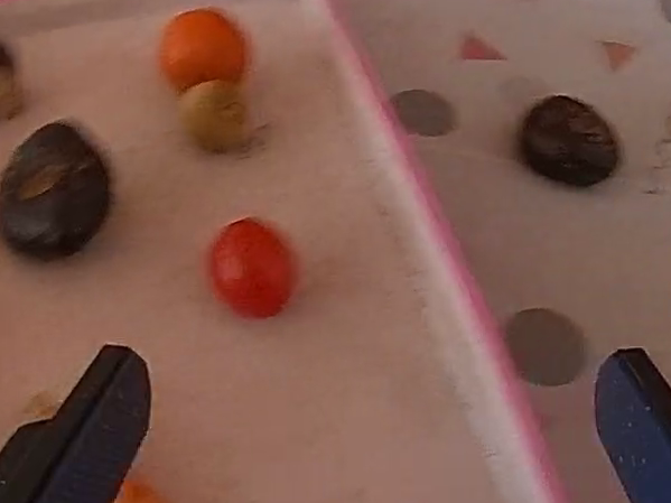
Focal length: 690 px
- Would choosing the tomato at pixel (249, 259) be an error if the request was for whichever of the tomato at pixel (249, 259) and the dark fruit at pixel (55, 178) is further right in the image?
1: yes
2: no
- 2
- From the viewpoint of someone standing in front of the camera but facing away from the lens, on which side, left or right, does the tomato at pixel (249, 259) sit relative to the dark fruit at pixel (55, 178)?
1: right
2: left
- 1
